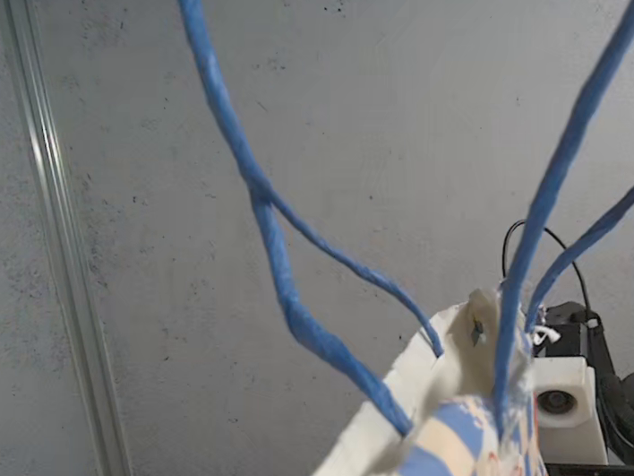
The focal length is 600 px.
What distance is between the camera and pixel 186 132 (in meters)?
0.821

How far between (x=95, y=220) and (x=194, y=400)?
0.258 metres

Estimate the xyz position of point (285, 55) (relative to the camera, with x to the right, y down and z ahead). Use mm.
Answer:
(-29, -196, 781)

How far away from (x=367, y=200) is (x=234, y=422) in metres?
0.345

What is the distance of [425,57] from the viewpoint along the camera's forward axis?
2.412 ft

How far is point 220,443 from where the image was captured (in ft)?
2.779

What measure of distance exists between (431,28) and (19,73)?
0.497 metres

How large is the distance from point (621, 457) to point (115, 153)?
69.9cm

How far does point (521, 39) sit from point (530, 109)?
7.1 cm

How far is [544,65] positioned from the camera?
0.697 metres

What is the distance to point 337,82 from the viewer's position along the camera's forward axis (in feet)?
2.514

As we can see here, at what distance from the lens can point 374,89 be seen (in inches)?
29.72

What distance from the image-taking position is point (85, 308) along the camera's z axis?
2.812 feet

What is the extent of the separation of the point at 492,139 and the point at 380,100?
0.464 ft

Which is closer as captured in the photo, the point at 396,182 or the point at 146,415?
the point at 396,182

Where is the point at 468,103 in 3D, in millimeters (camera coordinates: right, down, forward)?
(184, -143, 725)

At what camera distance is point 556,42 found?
69.3 cm

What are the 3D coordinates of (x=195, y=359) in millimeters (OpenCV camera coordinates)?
(-161, 161, 845)

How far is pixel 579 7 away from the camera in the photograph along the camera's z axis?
0.683 metres
